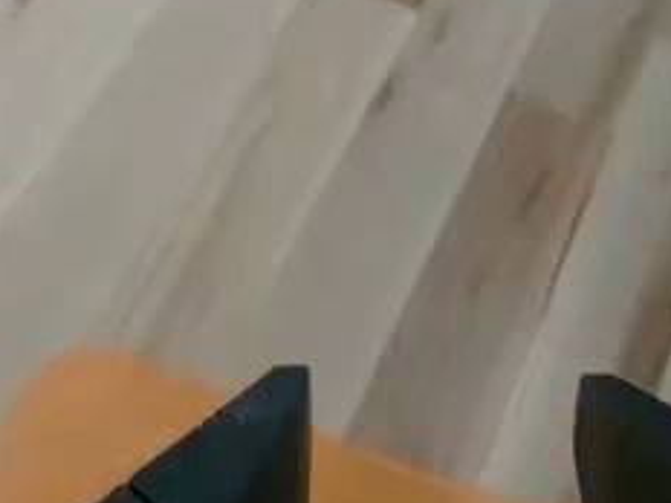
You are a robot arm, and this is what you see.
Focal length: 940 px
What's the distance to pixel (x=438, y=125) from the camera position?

about 34.9 centimetres

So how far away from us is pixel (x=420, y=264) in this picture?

about 32.2 centimetres

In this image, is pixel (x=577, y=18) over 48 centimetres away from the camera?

no

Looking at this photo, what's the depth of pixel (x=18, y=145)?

about 33.6 centimetres

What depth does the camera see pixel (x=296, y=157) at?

about 33.9 centimetres

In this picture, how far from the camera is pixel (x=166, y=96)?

about 34.8 centimetres

